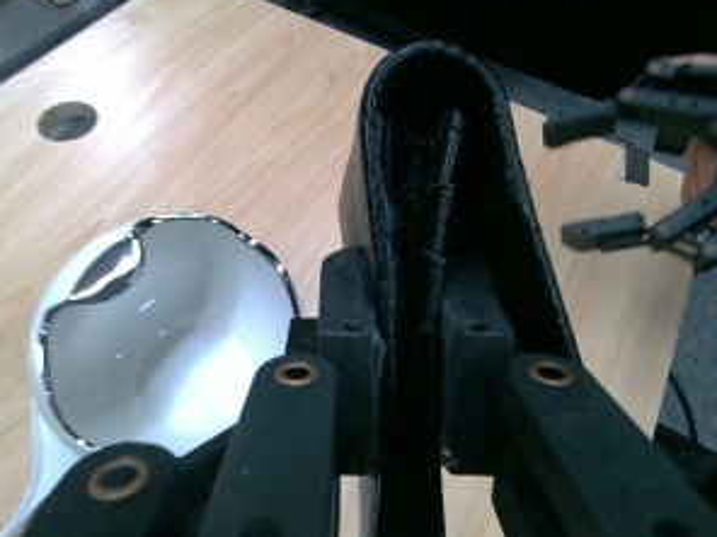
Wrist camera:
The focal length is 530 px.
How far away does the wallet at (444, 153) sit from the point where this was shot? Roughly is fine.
The wallet at (444, 153) sits 0.10 m from the camera.

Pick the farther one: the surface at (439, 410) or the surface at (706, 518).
For the surface at (439, 410) versus the surface at (706, 518), the deeper object is the surface at (439, 410).

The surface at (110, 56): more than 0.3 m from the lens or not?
yes

